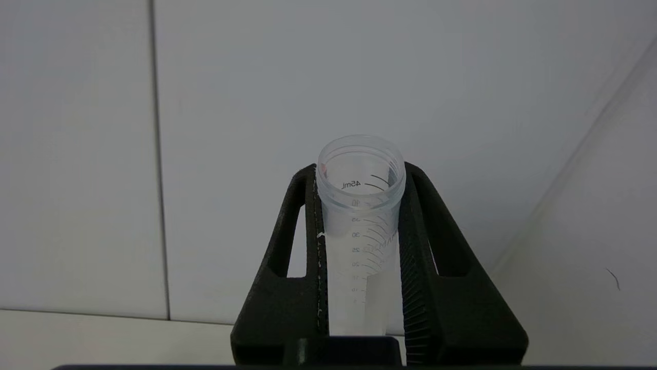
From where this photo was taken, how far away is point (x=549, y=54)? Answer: About 27.8 cm from the camera.
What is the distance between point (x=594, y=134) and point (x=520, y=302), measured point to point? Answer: That's roughly 20.3 cm.
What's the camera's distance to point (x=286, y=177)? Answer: Roughly 32.0 cm.
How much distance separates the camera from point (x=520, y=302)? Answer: Roughly 39.5 cm from the viewpoint.
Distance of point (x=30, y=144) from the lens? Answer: That's 27.8 cm.
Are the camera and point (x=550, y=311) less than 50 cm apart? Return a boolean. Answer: True
